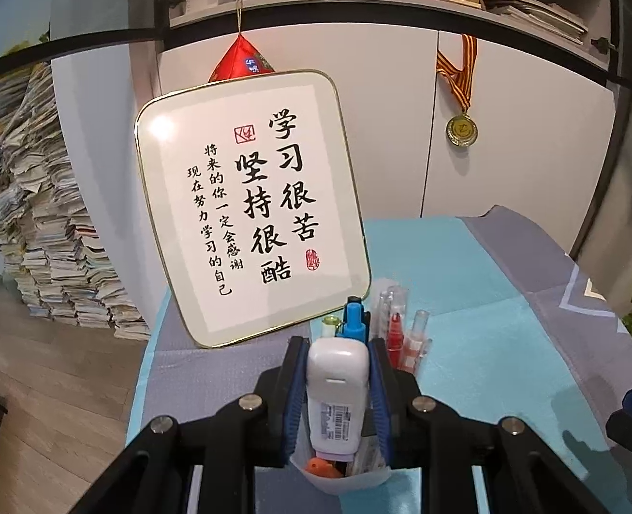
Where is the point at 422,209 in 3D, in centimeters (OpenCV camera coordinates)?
(23.2, -10.6, 61.6)

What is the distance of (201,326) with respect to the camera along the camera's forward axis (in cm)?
26.1

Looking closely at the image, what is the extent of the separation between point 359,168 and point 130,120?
0.460m

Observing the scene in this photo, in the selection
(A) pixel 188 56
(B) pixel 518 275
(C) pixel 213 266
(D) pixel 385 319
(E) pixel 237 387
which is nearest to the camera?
(D) pixel 385 319

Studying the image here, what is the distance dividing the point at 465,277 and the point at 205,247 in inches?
11.42

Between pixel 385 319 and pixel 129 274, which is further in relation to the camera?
pixel 129 274

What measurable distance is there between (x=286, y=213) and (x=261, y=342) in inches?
4.89

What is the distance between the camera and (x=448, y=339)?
260 mm

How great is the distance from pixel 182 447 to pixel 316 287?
0.230 m

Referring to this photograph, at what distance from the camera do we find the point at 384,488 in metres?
0.161

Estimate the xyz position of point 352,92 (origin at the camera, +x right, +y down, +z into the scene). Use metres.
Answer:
(0.059, -0.295, 0.471)

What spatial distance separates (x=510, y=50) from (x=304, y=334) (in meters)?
0.625

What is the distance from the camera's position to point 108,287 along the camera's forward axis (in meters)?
0.807

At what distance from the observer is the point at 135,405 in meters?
0.216

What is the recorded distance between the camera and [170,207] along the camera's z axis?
0.775 ft

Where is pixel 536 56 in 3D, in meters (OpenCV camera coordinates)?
(0.447, -0.436, 0.381)

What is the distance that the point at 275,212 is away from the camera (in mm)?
265

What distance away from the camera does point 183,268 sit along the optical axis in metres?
0.248

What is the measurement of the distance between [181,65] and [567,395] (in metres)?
0.740

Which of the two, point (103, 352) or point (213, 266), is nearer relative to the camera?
point (213, 266)

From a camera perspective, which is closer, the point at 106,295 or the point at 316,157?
the point at 316,157

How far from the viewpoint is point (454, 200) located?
598 millimetres

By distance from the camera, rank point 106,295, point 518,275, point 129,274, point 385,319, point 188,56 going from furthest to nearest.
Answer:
point 106,295 > point 129,274 > point 188,56 > point 518,275 > point 385,319
